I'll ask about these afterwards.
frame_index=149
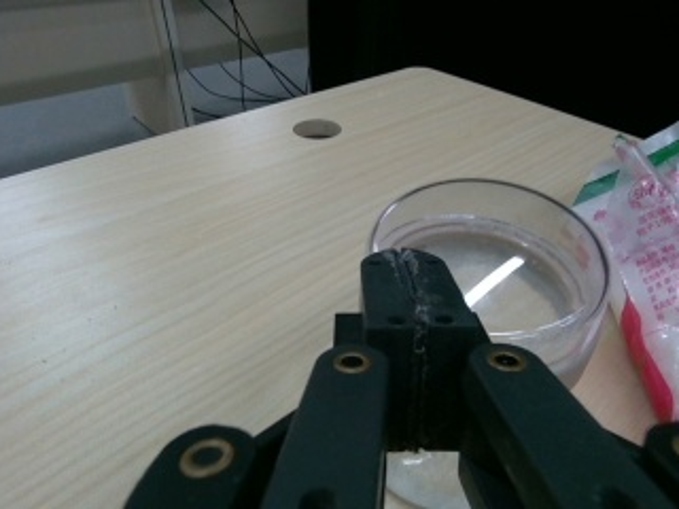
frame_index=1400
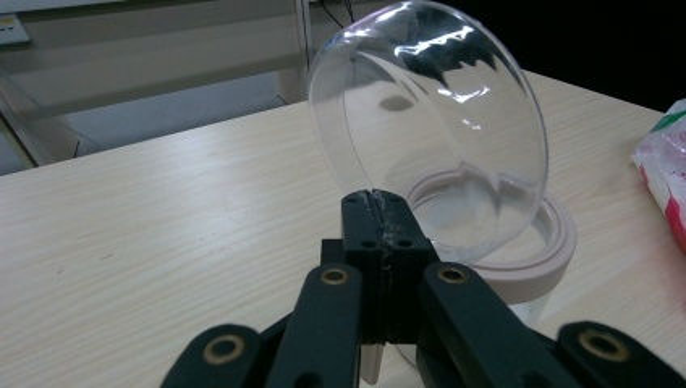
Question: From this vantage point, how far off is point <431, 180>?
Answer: Around 17.5 cm.

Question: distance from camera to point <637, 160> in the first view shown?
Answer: It's roughly 26.5 cm from the lens.

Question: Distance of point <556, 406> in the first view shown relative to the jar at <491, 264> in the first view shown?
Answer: Roughly 11.4 cm in a straight line.

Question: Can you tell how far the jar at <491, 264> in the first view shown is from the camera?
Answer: I'd estimate 17.0 cm.

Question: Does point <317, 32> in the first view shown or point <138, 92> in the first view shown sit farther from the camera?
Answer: The farther one is point <138, 92> in the first view shown.

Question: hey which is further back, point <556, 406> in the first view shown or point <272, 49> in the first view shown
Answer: That's point <272, 49> in the first view shown.

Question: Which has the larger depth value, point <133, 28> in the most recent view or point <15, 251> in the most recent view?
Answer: It's point <133, 28> in the most recent view.

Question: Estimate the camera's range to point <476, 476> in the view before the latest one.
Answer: Around 7.4 cm.

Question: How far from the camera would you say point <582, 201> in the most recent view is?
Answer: Around 30.6 cm.

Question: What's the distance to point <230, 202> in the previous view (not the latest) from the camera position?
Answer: 36.2 cm from the camera.

